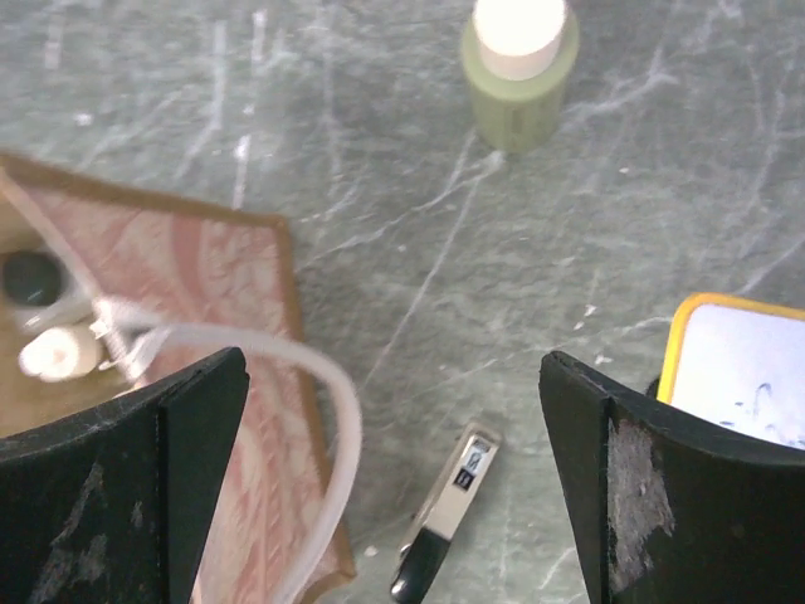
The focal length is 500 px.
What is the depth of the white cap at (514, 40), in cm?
26.8
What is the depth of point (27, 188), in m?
0.207
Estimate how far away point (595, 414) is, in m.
0.098
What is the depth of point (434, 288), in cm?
42.7
